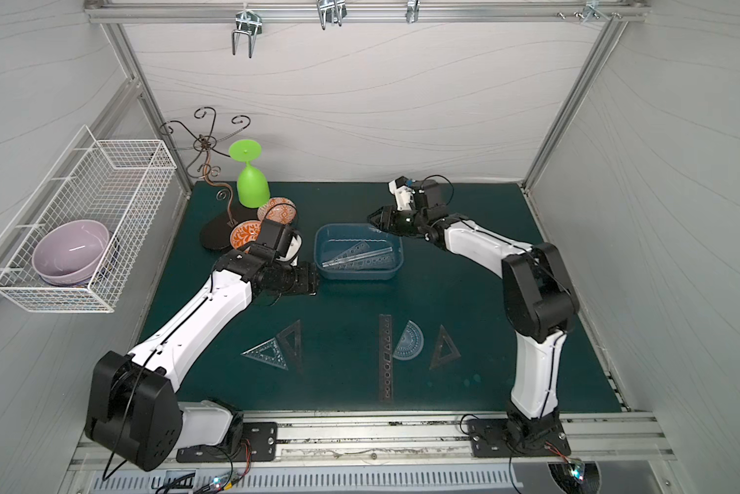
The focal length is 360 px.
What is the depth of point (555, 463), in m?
0.747
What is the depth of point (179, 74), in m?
0.949
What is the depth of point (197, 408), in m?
0.564
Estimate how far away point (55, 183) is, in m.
0.686
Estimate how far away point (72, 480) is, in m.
0.720
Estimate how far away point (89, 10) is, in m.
0.775
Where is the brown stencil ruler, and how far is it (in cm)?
(385, 320), 92.5 cm
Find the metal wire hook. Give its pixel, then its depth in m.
(332, 7), 0.777 m
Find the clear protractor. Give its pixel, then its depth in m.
(412, 340), 0.890 m
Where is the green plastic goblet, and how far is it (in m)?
(252, 192), 0.921 m
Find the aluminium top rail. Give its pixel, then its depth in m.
(96, 14), 0.786 m
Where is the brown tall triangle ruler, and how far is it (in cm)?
(291, 337), 89.5 cm
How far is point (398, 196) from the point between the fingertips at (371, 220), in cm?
10.8
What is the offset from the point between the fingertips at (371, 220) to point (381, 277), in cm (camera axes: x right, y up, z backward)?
3.1, -16.1, -3.5
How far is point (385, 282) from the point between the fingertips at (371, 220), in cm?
18.1
